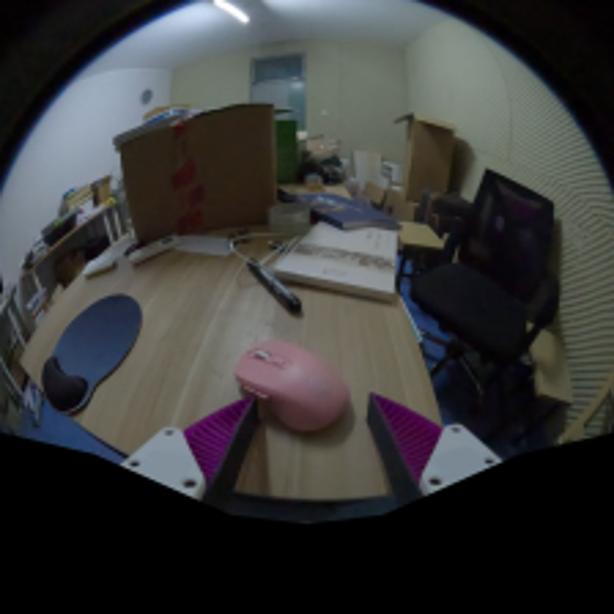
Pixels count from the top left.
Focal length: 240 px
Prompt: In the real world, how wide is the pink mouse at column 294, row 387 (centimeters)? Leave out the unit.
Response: 5.7

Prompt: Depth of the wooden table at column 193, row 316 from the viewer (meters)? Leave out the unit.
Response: 0.298

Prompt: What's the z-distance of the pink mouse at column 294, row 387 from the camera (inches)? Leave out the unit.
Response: 6.7

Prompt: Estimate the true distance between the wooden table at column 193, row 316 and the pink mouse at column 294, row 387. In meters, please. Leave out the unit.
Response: 0.199

